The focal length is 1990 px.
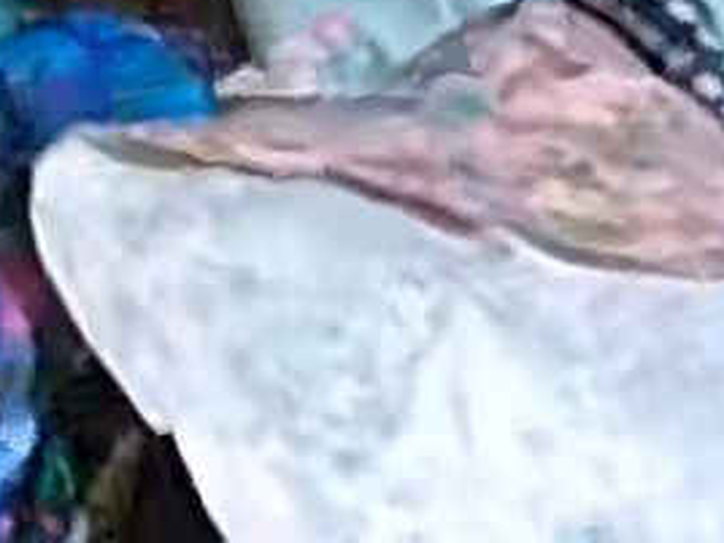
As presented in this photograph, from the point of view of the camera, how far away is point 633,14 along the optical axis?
2.712 feet

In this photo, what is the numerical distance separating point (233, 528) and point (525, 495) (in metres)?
0.08

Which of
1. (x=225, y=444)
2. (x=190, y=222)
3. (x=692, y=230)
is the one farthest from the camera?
(x=692, y=230)

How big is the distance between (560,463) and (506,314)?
5.0 centimetres

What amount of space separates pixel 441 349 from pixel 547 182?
0.431 feet

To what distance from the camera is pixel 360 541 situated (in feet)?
1.71

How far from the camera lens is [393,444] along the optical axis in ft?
1.74

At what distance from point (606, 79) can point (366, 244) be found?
0.609ft

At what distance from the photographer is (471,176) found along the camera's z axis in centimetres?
64.3

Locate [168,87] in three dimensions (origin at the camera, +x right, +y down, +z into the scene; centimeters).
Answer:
(-6.3, -6.0, 64.9)

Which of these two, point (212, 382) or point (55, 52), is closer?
point (212, 382)

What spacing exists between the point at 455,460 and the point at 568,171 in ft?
0.56

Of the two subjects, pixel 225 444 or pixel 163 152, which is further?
pixel 163 152

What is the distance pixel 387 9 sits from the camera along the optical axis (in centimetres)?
85.5

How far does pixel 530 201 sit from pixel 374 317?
0.355ft

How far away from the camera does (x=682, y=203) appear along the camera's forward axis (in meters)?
0.67

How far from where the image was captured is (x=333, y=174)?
61.1cm

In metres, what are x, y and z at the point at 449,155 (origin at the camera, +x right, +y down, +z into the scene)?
(0.028, -0.038, 0.656)

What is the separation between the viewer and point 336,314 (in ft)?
1.82

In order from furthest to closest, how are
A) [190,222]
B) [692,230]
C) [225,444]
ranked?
[692,230], [190,222], [225,444]

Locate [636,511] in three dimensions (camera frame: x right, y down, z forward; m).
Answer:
(0.071, 0.063, 0.528)

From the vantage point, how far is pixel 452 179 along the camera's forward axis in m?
0.64

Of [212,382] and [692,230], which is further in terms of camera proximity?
[692,230]
